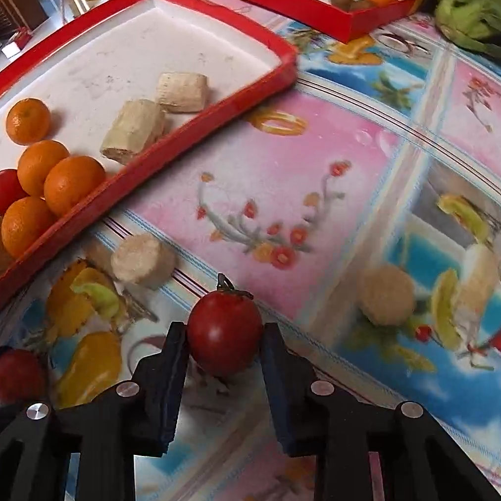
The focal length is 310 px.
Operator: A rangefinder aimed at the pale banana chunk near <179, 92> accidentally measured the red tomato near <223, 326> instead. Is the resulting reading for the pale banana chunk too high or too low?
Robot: too low
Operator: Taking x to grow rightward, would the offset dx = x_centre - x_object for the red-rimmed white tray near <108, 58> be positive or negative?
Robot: positive
